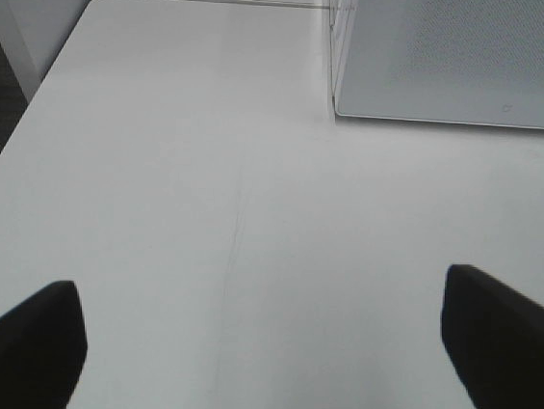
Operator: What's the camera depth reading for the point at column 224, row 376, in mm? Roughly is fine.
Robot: approx. 359 millimeters
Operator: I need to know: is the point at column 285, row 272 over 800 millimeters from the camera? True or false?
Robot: false
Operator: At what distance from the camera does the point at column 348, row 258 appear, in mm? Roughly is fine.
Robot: approx. 428 millimeters
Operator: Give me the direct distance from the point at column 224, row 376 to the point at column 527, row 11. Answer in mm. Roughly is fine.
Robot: approx. 401 millimeters
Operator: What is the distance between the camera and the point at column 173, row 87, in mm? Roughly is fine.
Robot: approx. 572 millimeters
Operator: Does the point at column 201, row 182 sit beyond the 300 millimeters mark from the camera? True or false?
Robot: true
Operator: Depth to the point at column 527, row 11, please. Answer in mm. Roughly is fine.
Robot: approx. 422 millimeters
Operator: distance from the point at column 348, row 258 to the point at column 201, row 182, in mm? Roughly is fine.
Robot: approx. 163 millimeters
